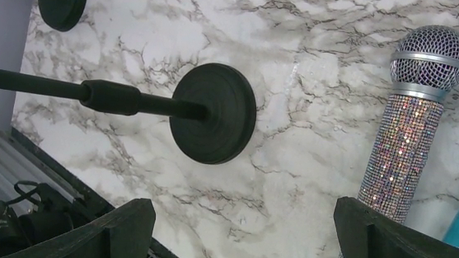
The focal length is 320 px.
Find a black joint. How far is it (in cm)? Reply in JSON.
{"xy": [112, 98], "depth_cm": 23.9}
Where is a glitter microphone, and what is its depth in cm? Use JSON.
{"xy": [429, 58], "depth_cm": 20.9}
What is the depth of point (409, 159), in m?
0.23
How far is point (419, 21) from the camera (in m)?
0.26
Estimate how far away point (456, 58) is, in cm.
20.9
